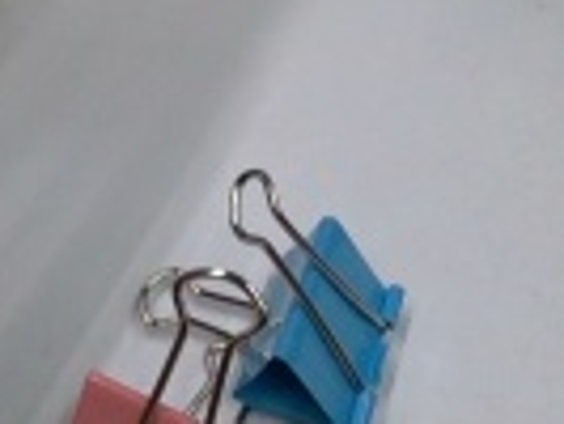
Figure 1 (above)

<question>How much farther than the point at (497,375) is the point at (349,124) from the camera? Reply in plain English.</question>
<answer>Just about 5.2cm.</answer>
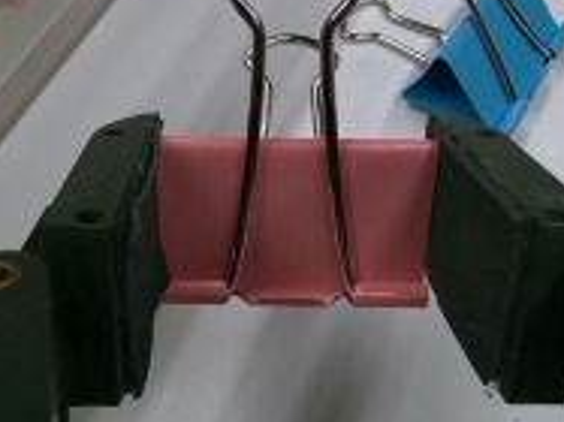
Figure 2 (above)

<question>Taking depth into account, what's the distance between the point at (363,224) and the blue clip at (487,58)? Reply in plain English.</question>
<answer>Roughly 7.5cm.</answer>
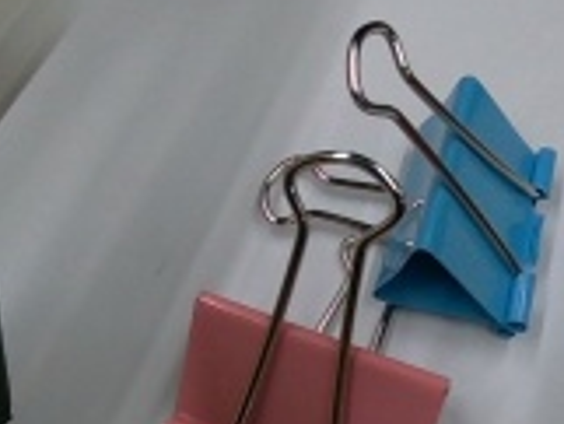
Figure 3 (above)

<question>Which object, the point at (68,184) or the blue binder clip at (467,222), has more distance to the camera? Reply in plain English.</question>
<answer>My answer is the point at (68,184).</answer>
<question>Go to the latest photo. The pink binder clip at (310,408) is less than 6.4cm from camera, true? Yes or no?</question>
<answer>No</answer>
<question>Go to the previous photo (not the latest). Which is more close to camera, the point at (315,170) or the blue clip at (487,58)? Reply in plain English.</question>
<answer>That would be the point at (315,170).</answer>
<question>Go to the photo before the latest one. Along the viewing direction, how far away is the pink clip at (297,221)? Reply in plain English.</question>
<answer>9.7cm or so.</answer>
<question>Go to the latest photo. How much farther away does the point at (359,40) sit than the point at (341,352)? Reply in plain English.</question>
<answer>6.6cm behind.</answer>
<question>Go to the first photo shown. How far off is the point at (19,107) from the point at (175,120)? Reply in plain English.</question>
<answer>4.5cm or so.</answer>
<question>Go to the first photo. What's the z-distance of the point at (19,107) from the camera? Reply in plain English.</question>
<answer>Estimated at 25.5cm.</answer>
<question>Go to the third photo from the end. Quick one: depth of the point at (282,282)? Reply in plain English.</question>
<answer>Around 20.6cm.</answer>
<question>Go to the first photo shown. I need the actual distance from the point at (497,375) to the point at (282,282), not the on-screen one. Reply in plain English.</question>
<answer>~5.1cm</answer>
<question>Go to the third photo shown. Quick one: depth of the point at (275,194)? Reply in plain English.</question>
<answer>The depth is 15.8cm.</answer>
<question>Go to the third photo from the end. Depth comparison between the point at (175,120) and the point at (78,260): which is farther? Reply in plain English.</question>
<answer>The point at (175,120).</answer>
